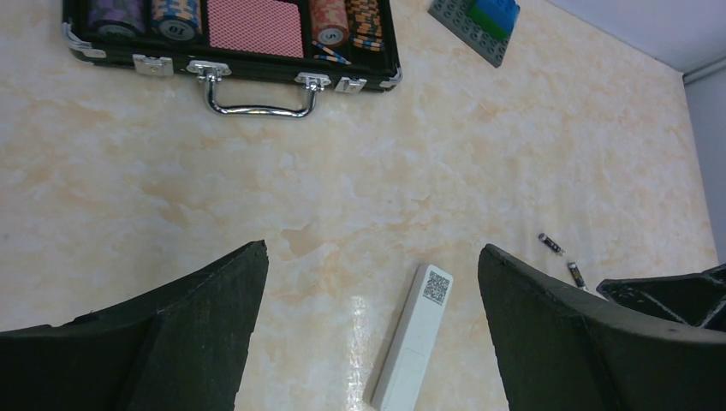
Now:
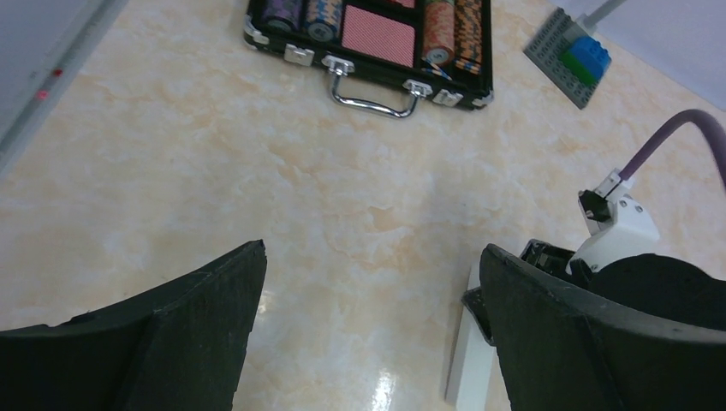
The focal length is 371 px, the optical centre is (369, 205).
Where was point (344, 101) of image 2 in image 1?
[228, 111]
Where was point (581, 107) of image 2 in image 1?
[497, 65]
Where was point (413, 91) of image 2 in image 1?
[308, 85]
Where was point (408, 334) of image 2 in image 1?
[351, 359]
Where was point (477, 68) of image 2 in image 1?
[378, 44]
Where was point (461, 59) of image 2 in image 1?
[358, 36]
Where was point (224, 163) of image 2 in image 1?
[85, 222]
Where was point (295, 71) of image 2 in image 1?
[157, 84]
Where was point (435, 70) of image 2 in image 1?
[330, 56]
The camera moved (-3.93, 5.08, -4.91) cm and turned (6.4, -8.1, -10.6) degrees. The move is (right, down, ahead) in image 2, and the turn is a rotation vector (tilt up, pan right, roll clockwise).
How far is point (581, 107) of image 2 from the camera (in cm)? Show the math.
Same point in image 1: (497, 65)
Lens distortion: small
With the camera's turn undone = (497, 65) rotated by (-6.4, 8.1, 10.6) degrees = (575, 134)
Disparity in y = 134 - 107 = 27 px
Pixels from centre = 134 - 205 = -71 px
Depth = (focal length * move down - pixels from centre * move ahead) / disparity = (371 * 5.08 - (-71) * (-4.91)) / 27 = (1884.68 - 348.61) / 27 = 1536.07 / 27 = 56.9 cm
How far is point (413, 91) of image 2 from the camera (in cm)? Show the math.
Same point in image 1: (308, 85)
Lens distortion: small
With the camera's turn undone = (308, 85) rotated by (-6.4, 8.1, 10.6) degrees = (380, 126)
Disparity in y = 126 - 91 = 35 px
Pixels from centre = 126 - 205 = -79 px
Depth = (focal length * move down - pixels from centre * move ahead) / disparity = (371 * 5.08 - (-79) * (-4.91)) / 35 = (1884.68 - 387.89) / 35 = 1496.79 / 35 = 42.8 cm
